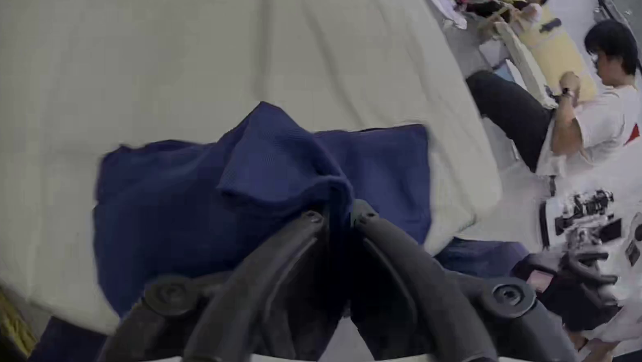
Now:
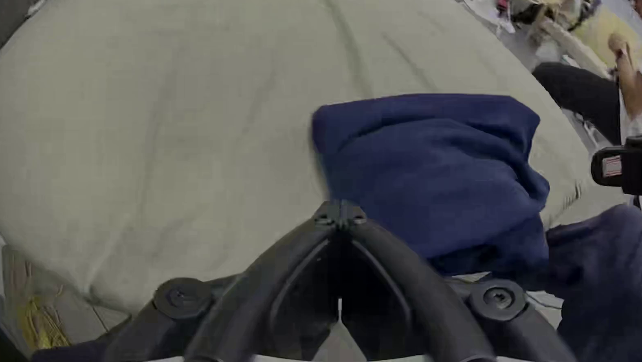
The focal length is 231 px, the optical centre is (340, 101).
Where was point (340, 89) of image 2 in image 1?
[232, 86]
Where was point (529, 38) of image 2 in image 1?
[478, 29]
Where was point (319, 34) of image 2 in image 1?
[232, 5]
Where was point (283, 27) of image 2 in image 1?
out of view
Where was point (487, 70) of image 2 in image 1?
[415, 74]
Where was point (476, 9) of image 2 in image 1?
out of view
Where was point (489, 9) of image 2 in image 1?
out of view
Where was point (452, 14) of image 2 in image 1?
out of view
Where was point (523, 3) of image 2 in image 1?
out of view
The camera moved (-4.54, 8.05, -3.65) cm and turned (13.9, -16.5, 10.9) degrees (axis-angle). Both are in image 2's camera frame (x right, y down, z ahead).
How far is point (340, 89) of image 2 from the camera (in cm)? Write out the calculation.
Same point in image 1: (232, 86)
Lens distortion: too large to triangulate
Estimated depth ~ 30.8 cm
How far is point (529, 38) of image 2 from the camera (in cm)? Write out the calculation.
Same point in image 1: (478, 29)
Lens distortion: too large to triangulate
Estimated depth ~ 255.7 cm
